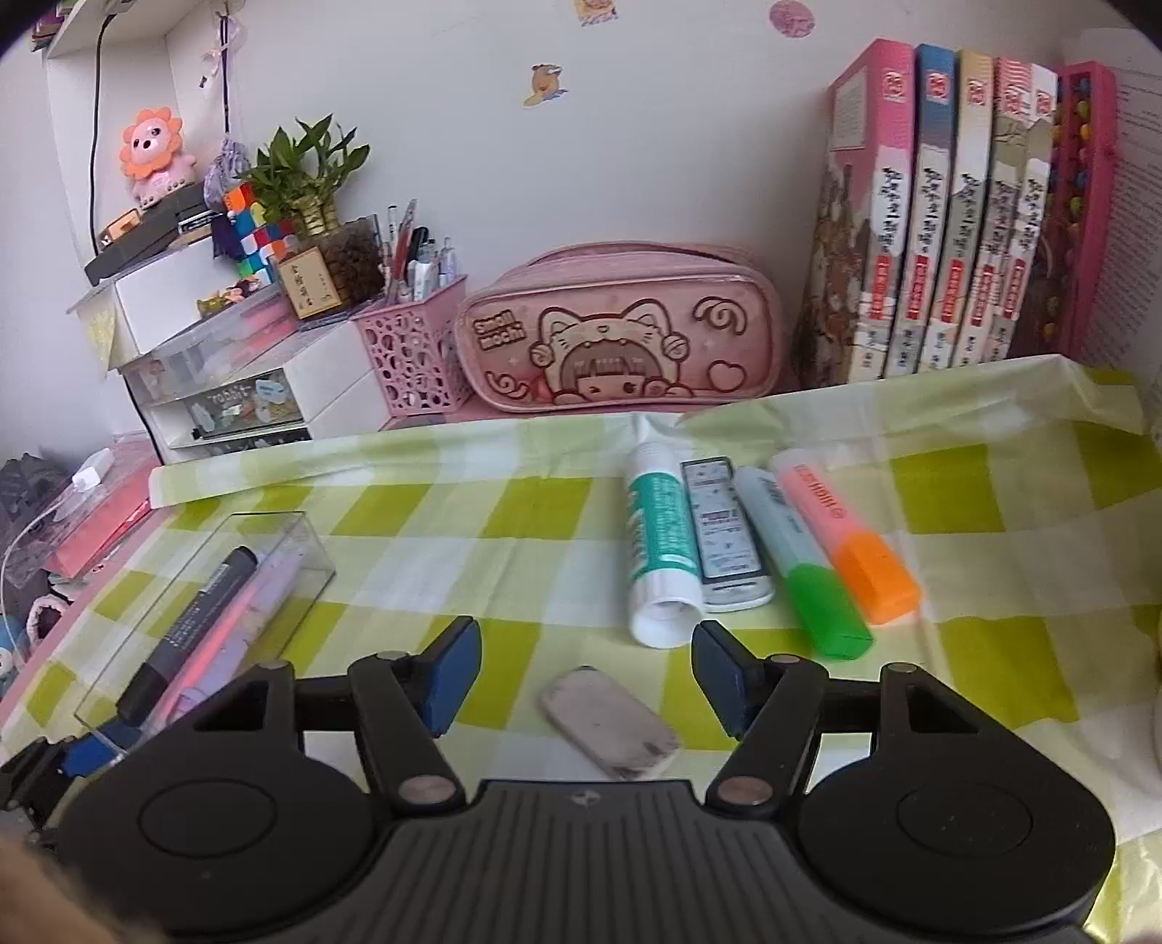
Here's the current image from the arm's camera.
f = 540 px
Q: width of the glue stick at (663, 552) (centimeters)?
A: About 2.7 cm across.
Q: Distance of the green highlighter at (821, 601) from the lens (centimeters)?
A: I'd say 18.9 cm.
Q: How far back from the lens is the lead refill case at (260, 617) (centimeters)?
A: 25.4 cm from the camera.
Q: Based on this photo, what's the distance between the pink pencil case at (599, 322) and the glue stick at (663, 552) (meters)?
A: They're about 0.186 m apart.
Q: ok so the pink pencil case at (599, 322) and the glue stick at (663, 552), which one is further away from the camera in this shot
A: That's the pink pencil case.
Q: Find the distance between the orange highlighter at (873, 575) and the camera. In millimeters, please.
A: 194 mm from the camera.
